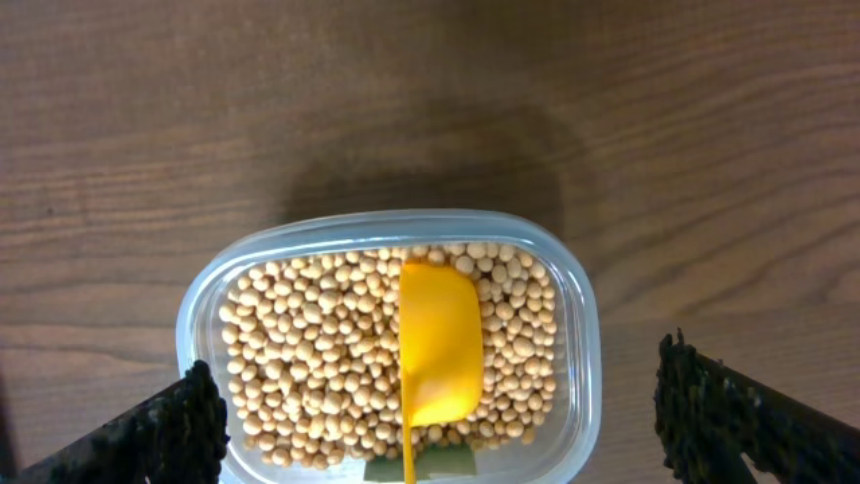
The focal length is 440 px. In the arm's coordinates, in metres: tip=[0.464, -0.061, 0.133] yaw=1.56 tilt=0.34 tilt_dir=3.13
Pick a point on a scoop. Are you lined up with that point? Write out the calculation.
Scoop: at (440, 313)
Going straight down, the gripper lands at: (426, 316)
Error right in the picture ≈ 0.005 m
Error up in the picture ≈ 0.001 m
Picture right, in the arm's axes = (cos(yaw), sin(yaw)) = (cos(1.56), sin(1.56)) = (0.011, 1.000)
Picture up, in the arm's axes = (-sin(yaw), cos(yaw)) = (-1.000, 0.011)
Move = error right × picture right + error up × picture up = 0.005 × (0.011, 1.000) + 0.001 × (-1.000, 0.011) = (-0.001, 0.005) m
Target = tip + move = (0.464, -0.061) + (-0.001, 0.005) = (0.463, -0.056) m
Distance to move = √((-0.001)² + 0.005²) = 0.005 m
Lined up (within 0.02 m)? 0.005 < 0.02, so yes
